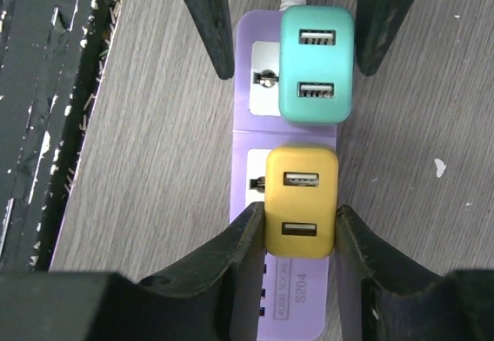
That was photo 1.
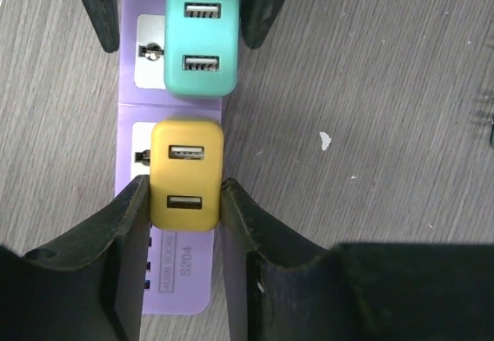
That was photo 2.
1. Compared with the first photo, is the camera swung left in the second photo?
no
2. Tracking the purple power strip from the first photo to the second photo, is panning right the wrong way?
yes
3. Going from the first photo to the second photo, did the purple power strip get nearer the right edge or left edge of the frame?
left edge
